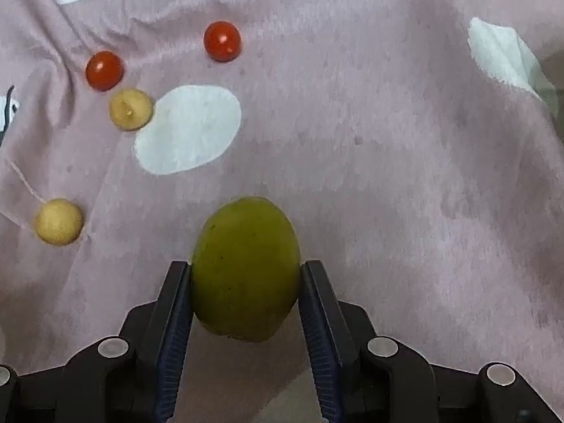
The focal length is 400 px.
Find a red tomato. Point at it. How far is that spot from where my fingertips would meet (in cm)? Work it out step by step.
Where the fingertips would meet: at (250, 279), depth ≈ 12.9 cm
Red tomato: at (105, 70), depth ≈ 27.2 cm
Ahead = object depth - fingertip depth = 27.2 - 12.9 = 14.3 cm
Right of the fingertips ≈ -10.3 cm
Down from the fingertips ≈ -10.8 cm
Total distance = √(ahead² + right² + down²) = √(14.3² + (-10.3)² + (-10.8)²) = 20.7 cm
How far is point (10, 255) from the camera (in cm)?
19.5
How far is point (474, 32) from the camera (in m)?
0.170
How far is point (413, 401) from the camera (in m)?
0.060
